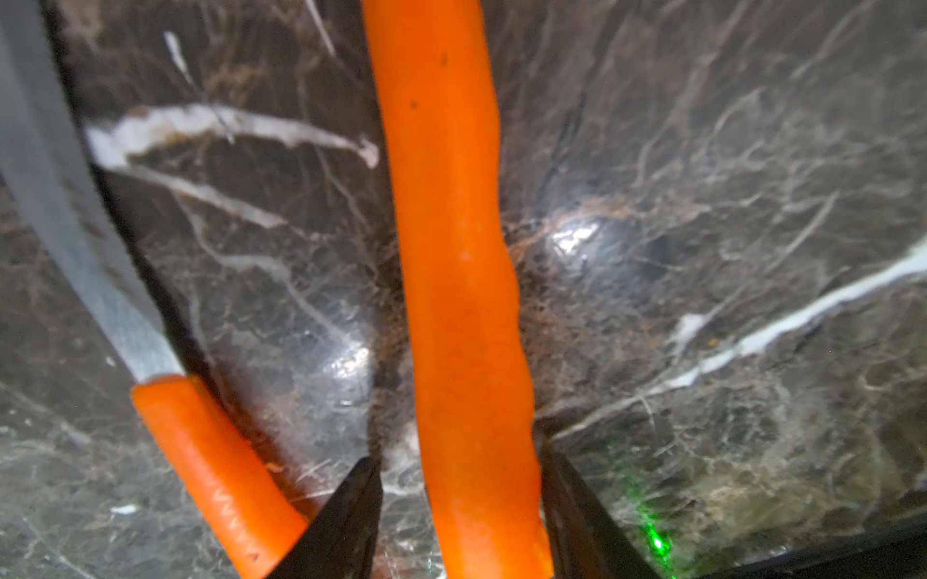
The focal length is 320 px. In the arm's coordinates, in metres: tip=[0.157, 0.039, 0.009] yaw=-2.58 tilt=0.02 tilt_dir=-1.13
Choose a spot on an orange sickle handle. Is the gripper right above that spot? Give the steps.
Orange sickle handle: at (256, 523)
Spot straight below the gripper: (464, 472)
Error right in the image ≈ -0.059 m
Error up in the image ≈ -0.009 m
Image right, in the arm's axes = (cos(yaw), sin(yaw)) = (cos(-2.58), sin(-2.58)) = (-0.846, -0.533)
Image up, in the arm's axes = (-sin(yaw), cos(yaw)) = (0.533, -0.846)
Move = error right · image right + error up · image up = -0.059 · (-0.846, -0.533) + (-0.009) · (0.533, -0.846) = (0.045, 0.039) m
Target = tip + move = (0.157, 0.039) + (0.045, 0.039) = (0.202, 0.078) m
Length of the move = √(0.045² + 0.039²) = 0.060 m
Lined up (within 0.02 m)? 0.060 ≥ 0.02, so no
